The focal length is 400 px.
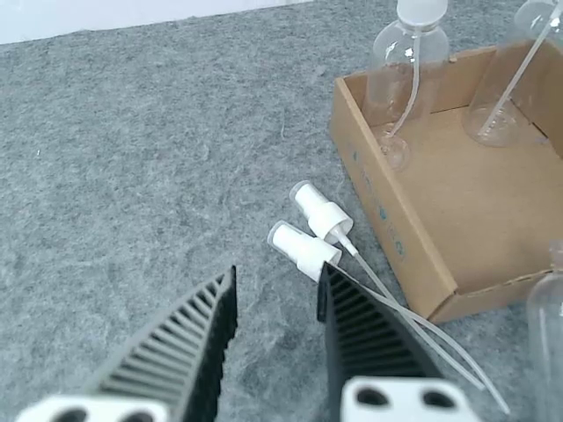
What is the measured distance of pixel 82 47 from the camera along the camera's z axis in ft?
1.144

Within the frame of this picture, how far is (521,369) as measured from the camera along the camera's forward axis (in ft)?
0.649

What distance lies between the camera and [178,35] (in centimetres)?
34.4

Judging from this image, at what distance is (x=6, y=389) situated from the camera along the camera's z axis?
0.208 meters
